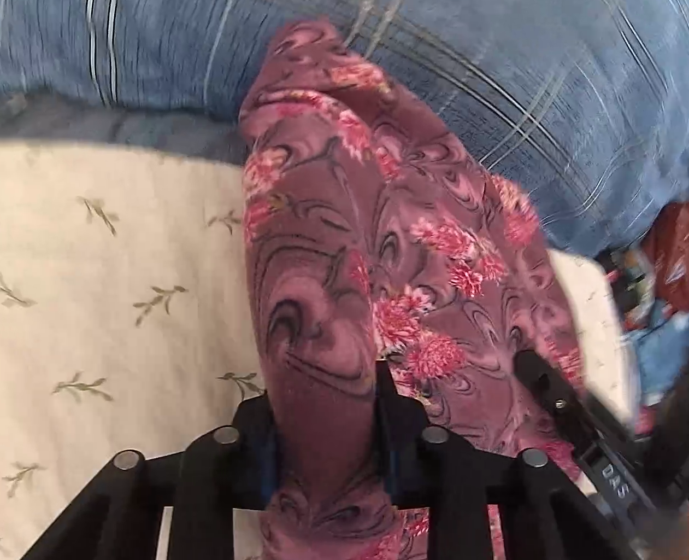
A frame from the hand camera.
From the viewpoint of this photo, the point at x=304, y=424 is 9.0 centimeters away.
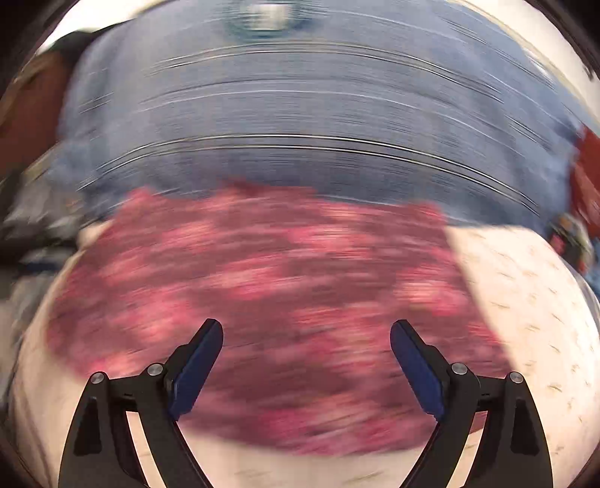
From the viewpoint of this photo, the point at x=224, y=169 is 29.0 centimeters away.
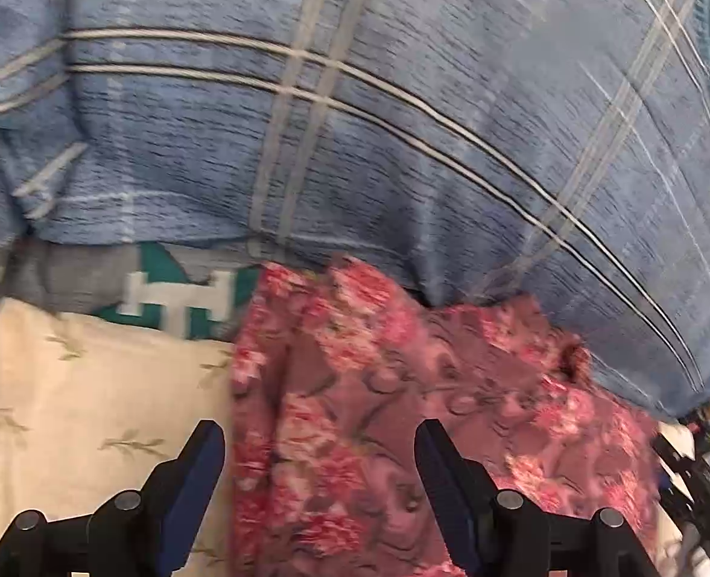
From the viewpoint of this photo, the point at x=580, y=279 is 19.3 centimeters away.
